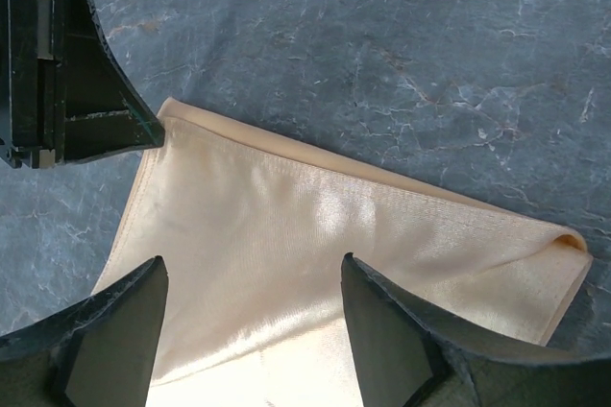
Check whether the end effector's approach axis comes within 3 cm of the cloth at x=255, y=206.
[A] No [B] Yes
[A] No
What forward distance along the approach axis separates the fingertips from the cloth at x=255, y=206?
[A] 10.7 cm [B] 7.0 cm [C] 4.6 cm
[B] 7.0 cm
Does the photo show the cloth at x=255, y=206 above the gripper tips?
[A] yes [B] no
[A] yes
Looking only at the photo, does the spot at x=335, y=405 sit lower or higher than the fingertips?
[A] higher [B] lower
[B] lower
